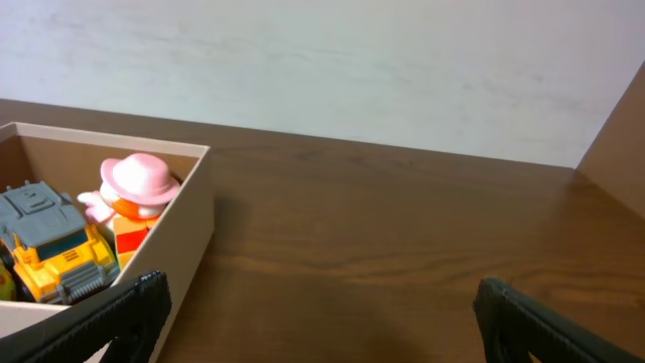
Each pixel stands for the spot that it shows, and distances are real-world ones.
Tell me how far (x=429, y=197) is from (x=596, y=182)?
0.398 meters

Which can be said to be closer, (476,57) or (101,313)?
(101,313)

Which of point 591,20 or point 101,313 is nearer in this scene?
point 101,313

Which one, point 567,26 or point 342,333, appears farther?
point 567,26

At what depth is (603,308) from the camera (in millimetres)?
333

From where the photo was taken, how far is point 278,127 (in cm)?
61.2

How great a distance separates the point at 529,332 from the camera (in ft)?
0.236

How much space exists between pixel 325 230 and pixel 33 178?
304 millimetres

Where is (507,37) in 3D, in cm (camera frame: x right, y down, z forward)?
(31.7, -24.0, 54.6)

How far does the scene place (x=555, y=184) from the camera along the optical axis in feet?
1.901

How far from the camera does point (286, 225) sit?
38.4 cm

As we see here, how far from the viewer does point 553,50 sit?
55.9cm

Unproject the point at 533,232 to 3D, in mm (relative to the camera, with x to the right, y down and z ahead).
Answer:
(287, 70, 435)

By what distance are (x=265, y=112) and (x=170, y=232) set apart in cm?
39.8

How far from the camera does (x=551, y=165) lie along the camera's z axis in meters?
0.658

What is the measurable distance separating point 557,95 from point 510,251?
380mm

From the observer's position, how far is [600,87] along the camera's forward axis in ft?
1.945

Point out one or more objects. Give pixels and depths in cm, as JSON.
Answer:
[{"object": "container", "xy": [180, 218], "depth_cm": 24.9}, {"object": "truck", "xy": [56, 251], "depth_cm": 23.6}]
